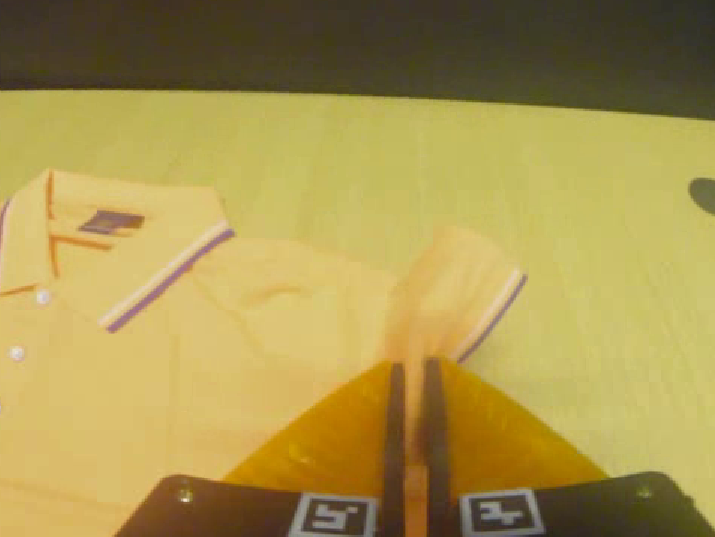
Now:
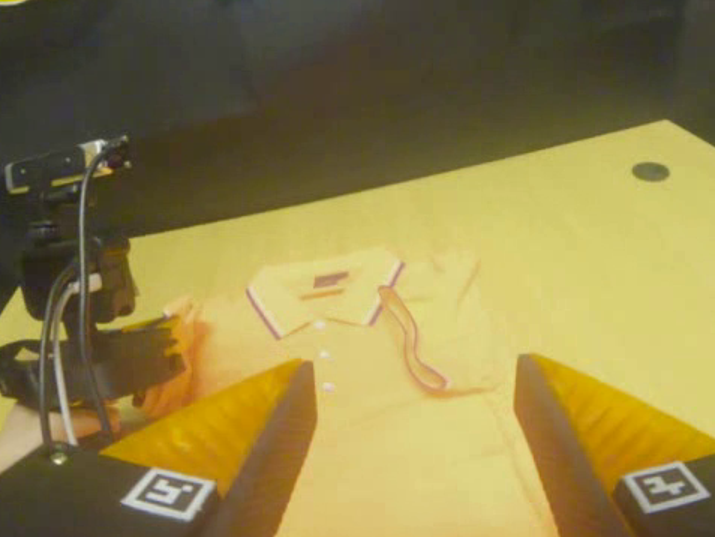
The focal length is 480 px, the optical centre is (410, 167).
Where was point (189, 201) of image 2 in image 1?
[37, 68]
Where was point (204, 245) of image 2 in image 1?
[20, 130]
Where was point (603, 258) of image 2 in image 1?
[564, 364]
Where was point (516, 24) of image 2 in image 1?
out of view
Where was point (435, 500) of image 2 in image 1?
out of view
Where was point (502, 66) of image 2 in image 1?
out of view
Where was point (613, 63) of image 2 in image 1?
[709, 11]
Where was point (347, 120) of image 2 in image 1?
out of view
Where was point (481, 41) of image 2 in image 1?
out of view
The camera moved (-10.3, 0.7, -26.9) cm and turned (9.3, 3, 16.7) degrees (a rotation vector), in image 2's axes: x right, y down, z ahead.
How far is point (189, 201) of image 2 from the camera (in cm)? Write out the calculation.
Same point in image 1: (37, 68)
Lens distortion: too large to triangulate
Depth ≈ 63.1 cm
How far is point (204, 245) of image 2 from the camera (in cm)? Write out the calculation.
Same point in image 1: (20, 130)
Lens distortion: too large to triangulate
Depth ≈ 58.4 cm
